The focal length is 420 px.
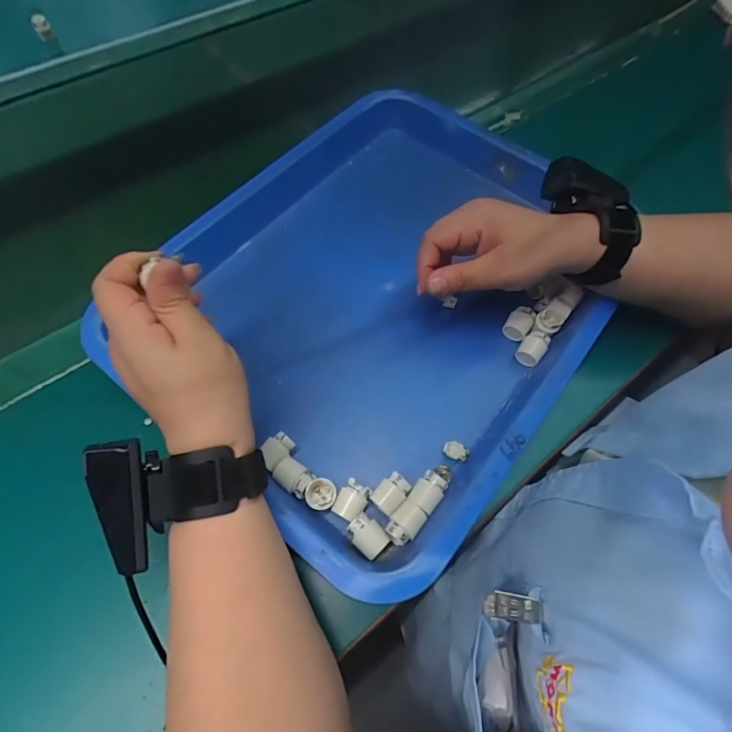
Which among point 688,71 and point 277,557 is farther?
point 688,71

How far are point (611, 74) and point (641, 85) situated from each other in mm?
80

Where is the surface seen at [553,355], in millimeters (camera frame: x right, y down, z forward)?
(157, -9, 353)

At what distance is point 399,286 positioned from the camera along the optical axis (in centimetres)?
39.7

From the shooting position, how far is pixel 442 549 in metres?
0.267

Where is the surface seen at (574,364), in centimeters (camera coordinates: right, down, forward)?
(16.8, -0.2, 34.0)

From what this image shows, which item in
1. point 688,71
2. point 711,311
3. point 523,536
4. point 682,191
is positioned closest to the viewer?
point 523,536

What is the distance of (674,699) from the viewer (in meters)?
0.145

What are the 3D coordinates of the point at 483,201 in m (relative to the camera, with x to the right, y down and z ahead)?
(0.084, -0.118, 0.302)

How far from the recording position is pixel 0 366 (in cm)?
36.0

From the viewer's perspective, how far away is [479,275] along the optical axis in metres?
0.308

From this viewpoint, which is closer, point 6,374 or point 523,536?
point 523,536

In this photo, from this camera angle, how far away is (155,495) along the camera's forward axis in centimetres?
23.2

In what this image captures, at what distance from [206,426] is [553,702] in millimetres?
204

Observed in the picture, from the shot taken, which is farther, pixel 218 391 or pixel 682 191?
pixel 682 191

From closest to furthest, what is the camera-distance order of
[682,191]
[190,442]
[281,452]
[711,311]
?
[190,442] < [281,452] < [711,311] < [682,191]

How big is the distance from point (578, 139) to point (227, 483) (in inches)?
30.06

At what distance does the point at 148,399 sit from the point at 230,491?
6.6 cm

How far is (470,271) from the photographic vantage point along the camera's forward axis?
1.010 feet

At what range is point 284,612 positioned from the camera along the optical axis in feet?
0.754

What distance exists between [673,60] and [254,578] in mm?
995

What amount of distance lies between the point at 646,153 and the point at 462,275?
71.9 centimetres

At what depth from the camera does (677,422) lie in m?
0.256
